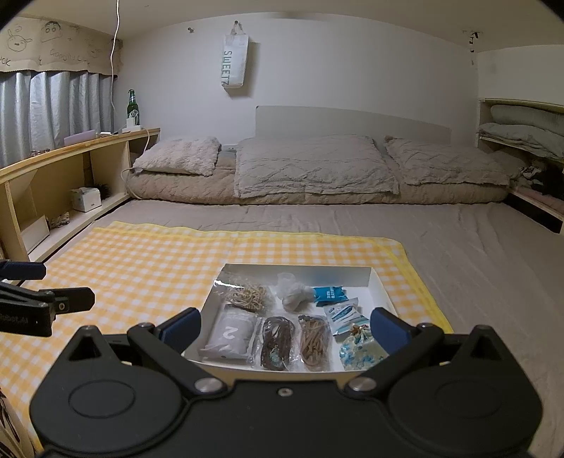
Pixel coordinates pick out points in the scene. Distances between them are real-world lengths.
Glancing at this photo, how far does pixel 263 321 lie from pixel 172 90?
4.560 feet

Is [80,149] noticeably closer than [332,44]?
Yes

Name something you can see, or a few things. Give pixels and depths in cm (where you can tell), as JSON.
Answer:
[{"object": "yellow checked cloth", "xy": [148, 261], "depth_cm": 63.7}, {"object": "tan cord bag", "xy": [314, 340]}, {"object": "floral pouch", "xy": [358, 347], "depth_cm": 34.6}, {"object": "white crumpled bag", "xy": [294, 294], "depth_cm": 48.1}, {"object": "shallow white box", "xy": [371, 293], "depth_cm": 53.4}, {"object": "dark cord bag", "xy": [277, 340]}]

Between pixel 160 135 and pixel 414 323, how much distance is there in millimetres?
1527

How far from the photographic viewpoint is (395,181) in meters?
1.077

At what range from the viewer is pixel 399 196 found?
42.20 inches

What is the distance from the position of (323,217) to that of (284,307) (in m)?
0.528

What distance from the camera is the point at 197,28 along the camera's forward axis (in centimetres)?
101.8

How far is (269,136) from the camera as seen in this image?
1.319 metres

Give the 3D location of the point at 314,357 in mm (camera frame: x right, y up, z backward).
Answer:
(41, -171, -373)

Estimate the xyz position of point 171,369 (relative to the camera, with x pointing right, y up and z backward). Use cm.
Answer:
(-3.1, -3.3, -6.0)

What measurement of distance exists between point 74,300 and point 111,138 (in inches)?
40.84

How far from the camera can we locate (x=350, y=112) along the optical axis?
1.267 meters

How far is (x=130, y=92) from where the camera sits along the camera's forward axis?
3.656 feet

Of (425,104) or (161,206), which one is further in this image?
(425,104)

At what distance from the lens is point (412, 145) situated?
1209mm

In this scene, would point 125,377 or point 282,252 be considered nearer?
point 125,377

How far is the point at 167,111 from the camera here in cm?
124.4
